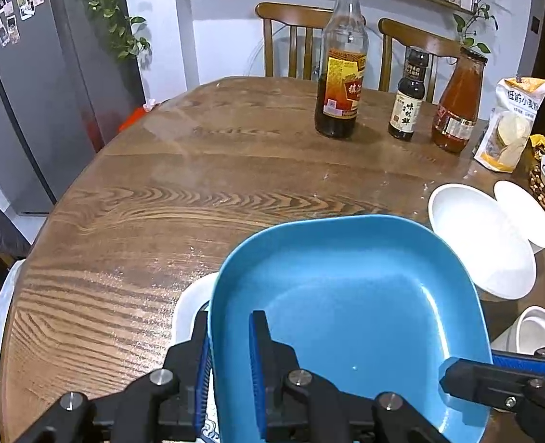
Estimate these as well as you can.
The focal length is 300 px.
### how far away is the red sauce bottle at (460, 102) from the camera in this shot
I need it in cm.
37.9 cm.

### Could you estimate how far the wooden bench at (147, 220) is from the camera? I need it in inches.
11.7 in.

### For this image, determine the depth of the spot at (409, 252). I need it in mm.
138 mm.

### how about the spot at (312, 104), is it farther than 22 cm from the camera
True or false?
True.

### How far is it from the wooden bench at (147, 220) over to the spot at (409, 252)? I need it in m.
0.259 m.

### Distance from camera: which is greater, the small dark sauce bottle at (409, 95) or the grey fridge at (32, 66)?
The grey fridge.

